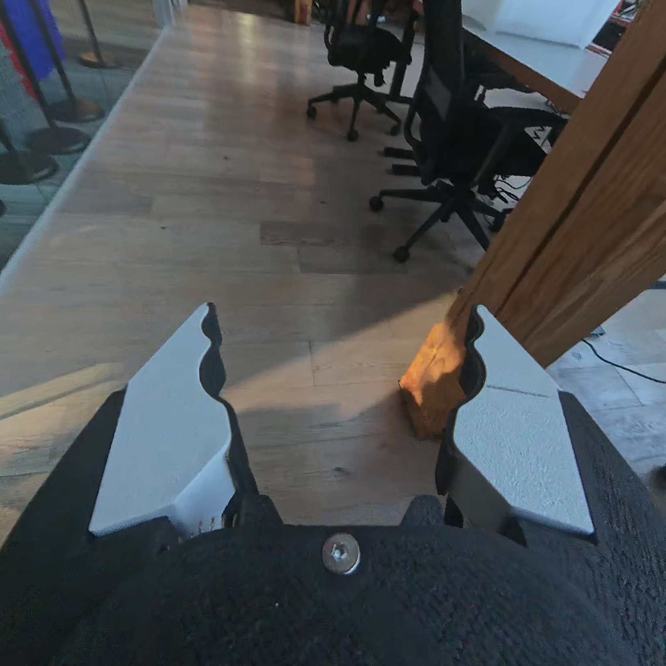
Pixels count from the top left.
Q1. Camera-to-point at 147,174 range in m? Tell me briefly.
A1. I'd estimate 1.55 m.

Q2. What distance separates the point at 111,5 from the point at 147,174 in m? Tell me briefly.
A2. The distance is about 2.67 m.

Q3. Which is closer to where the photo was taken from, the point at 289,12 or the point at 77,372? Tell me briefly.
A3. Looks like the point at 77,372.

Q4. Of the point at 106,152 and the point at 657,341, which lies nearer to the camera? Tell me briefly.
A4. The point at 657,341 is nearer the lens.

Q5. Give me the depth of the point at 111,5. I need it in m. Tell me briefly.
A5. It's about 2.84 m away.

